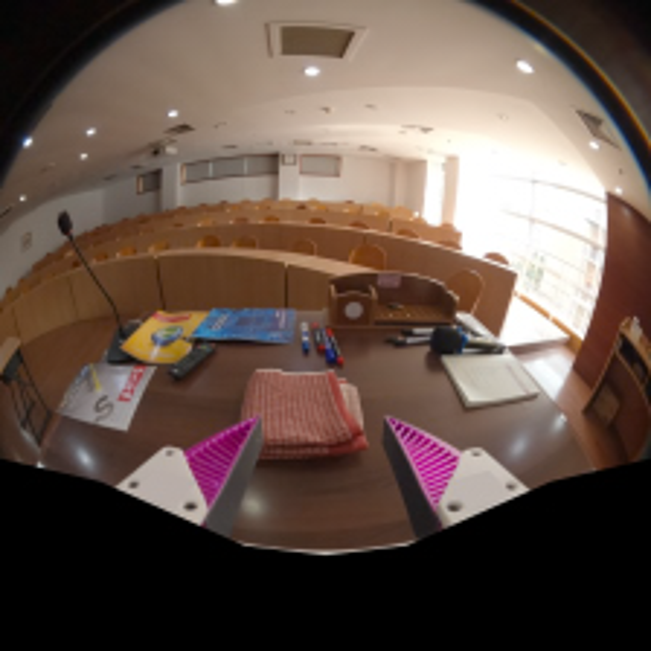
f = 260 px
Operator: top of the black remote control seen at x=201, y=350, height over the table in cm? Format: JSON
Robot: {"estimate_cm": 2.2}
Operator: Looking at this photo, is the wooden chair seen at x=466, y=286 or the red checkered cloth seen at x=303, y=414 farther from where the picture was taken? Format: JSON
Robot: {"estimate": "wooden chair"}
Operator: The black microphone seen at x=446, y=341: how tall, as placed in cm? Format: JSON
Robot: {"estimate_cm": 6.0}
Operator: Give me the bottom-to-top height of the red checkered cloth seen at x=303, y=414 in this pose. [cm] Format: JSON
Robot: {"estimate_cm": 5.1}
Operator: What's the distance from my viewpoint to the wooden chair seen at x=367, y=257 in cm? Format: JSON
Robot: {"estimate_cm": 262.3}
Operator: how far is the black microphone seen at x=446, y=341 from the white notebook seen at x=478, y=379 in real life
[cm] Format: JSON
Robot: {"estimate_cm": 13.9}
